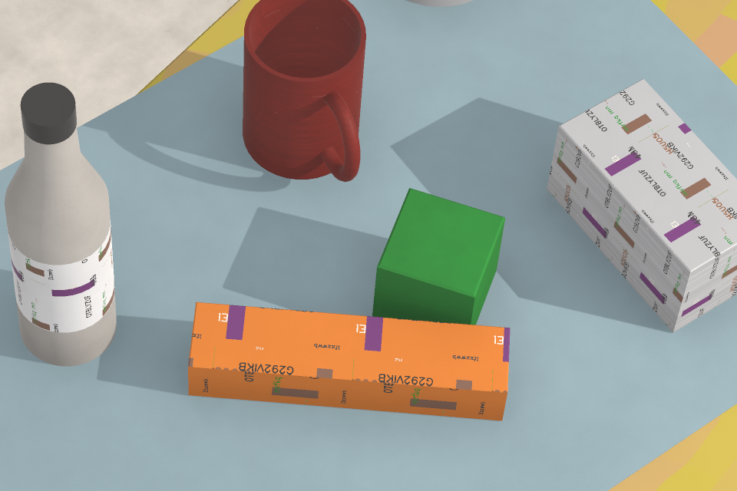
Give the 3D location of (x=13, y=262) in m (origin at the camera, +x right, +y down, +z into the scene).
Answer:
(-0.209, 0.010, 1.515)

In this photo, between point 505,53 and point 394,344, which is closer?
point 394,344

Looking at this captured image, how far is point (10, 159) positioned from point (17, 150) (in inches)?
0.48

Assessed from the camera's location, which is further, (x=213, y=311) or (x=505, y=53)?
(x=505, y=53)

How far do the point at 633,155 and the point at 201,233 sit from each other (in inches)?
10.99

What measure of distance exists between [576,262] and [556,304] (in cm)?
3.5

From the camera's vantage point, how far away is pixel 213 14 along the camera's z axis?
8.302ft

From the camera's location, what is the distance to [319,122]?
1.618m

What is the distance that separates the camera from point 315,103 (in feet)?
5.250

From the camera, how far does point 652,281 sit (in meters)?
1.607

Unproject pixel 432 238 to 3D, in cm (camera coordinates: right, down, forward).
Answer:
(3.9, -0.4, 157.2)

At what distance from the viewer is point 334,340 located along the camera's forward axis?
5.118 feet

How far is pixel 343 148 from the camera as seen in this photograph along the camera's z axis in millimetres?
1659

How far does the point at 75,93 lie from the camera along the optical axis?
2.468m

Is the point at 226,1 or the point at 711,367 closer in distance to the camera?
the point at 711,367

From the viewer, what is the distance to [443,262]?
5.128ft

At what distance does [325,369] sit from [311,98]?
17.3 centimetres
